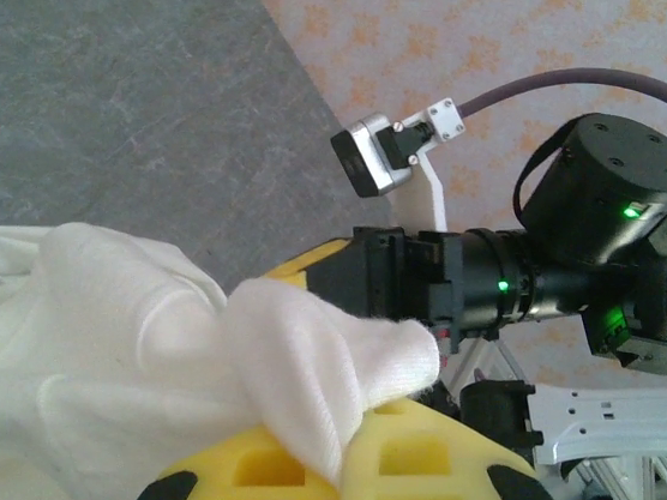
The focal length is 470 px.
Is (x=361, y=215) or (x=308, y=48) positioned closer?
(x=361, y=215)

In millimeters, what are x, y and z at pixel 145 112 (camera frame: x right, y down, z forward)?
(-193, -142, 480)

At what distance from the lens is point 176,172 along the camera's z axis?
0.48 meters

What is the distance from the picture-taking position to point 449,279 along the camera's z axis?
217mm

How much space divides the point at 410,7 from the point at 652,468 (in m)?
1.07

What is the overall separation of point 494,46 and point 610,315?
0.50 metres

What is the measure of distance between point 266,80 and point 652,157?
532mm

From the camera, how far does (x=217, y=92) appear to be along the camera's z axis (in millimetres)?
570

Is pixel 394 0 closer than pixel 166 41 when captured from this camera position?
No

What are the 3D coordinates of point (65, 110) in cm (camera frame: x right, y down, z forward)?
(-24.0, -12.5, 41.7)

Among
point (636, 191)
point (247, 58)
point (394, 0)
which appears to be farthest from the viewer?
point (394, 0)

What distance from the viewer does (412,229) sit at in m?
0.26

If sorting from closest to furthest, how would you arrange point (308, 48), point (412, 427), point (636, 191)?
1. point (412, 427)
2. point (636, 191)
3. point (308, 48)

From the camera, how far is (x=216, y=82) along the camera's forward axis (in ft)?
1.89

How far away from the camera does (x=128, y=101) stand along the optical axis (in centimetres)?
47.1

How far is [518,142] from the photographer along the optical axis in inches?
26.32

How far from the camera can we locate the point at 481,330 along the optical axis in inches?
10.31

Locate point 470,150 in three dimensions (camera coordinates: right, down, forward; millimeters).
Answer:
(208, -151, 707)

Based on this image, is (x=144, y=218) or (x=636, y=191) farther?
(x=144, y=218)

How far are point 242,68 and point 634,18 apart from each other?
49.0 centimetres

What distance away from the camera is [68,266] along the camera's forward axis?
17.0 centimetres

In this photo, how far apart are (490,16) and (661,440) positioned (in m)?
0.54

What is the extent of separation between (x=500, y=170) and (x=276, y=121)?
0.34 meters
